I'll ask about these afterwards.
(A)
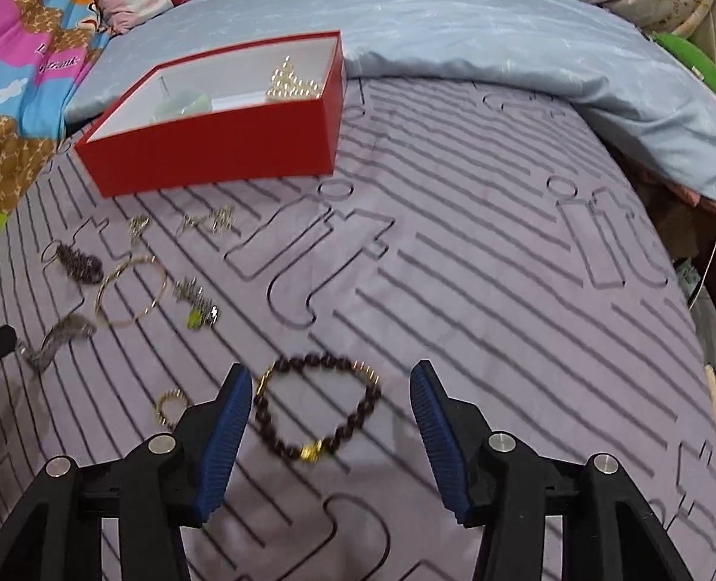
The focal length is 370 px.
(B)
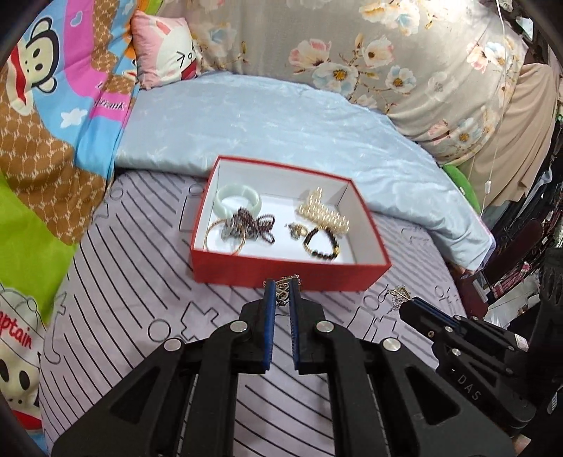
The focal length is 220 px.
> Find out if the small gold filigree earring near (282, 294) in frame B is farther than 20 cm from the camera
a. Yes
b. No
b
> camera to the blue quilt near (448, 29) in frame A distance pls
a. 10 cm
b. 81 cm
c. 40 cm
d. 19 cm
c
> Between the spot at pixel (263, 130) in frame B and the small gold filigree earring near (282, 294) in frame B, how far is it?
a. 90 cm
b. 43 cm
b
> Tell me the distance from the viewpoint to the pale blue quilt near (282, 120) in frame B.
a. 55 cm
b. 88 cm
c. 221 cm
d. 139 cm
a
